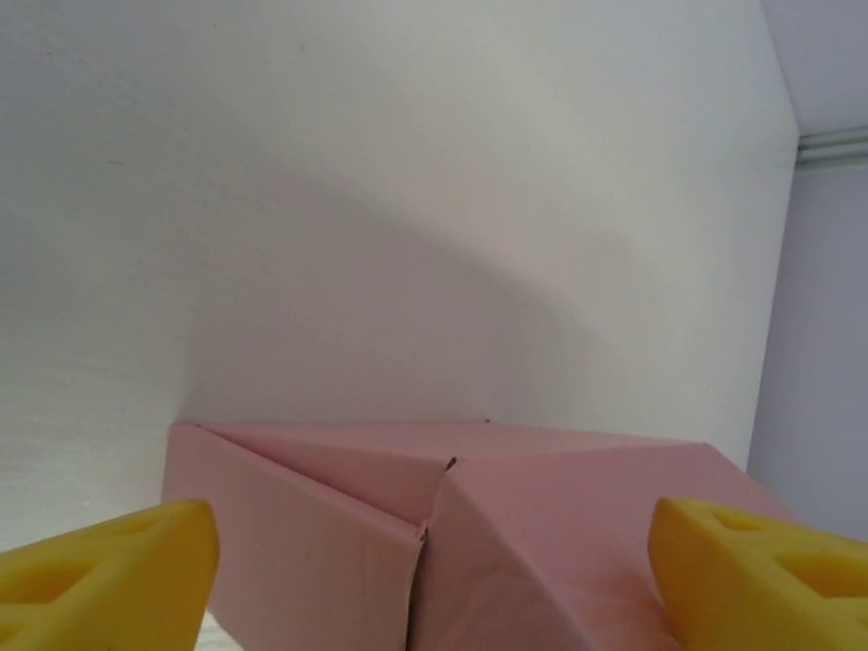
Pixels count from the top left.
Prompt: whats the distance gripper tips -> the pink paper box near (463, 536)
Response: 0.8 centimetres

